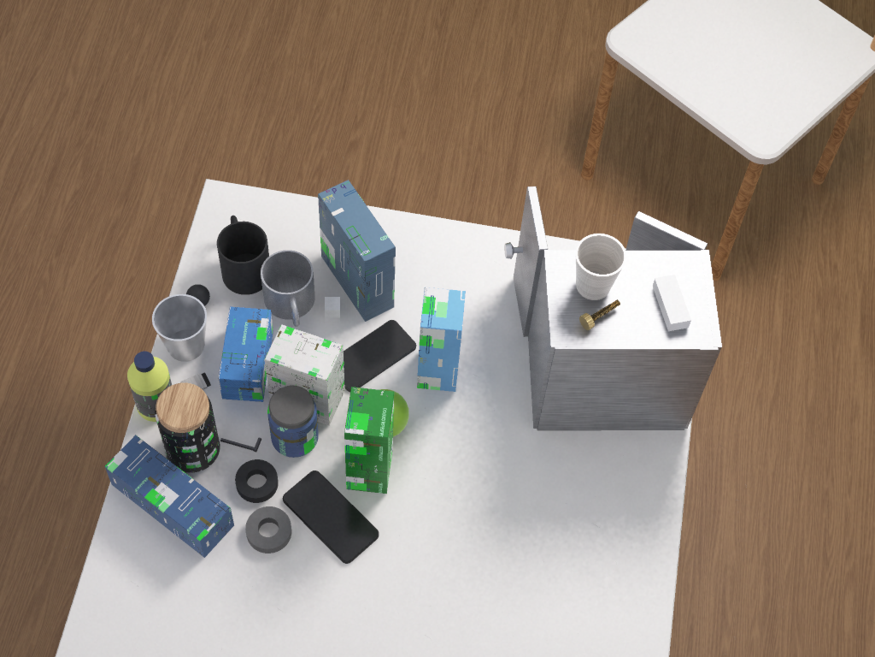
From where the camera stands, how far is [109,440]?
2970 mm

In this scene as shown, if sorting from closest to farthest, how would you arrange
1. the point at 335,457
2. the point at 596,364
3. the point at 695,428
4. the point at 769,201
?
the point at 596,364, the point at 335,457, the point at 695,428, the point at 769,201

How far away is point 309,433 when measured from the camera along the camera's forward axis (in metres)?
2.25

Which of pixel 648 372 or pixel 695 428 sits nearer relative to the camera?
pixel 648 372

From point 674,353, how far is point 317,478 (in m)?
0.59

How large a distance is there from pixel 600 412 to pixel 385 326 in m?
0.39

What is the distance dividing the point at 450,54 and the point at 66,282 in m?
1.07

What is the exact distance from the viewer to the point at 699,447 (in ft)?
9.88

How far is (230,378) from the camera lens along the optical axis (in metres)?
2.29

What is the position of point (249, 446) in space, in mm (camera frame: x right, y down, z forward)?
(-298, 188, 2307)

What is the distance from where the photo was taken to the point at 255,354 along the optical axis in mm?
2317

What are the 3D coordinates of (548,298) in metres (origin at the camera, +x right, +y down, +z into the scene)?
(0.164, -0.044, 2.157)

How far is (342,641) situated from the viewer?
2.16 meters

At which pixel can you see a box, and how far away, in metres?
[357,250], 2.286 metres

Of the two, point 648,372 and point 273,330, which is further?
point 273,330

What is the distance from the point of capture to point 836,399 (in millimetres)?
3083

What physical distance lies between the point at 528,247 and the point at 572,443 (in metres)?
0.32

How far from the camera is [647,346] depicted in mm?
2123
